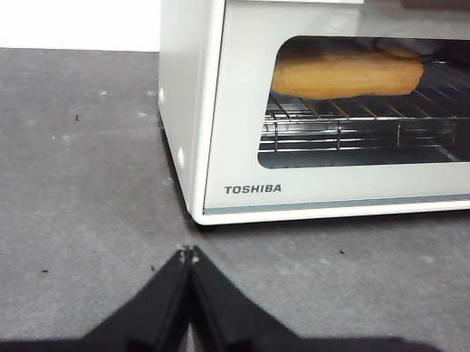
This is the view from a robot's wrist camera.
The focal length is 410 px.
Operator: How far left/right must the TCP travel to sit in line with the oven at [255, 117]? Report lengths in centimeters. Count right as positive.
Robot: 4.0
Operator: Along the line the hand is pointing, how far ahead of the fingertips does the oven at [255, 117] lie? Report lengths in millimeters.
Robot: 143
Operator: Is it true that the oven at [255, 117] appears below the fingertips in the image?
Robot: no
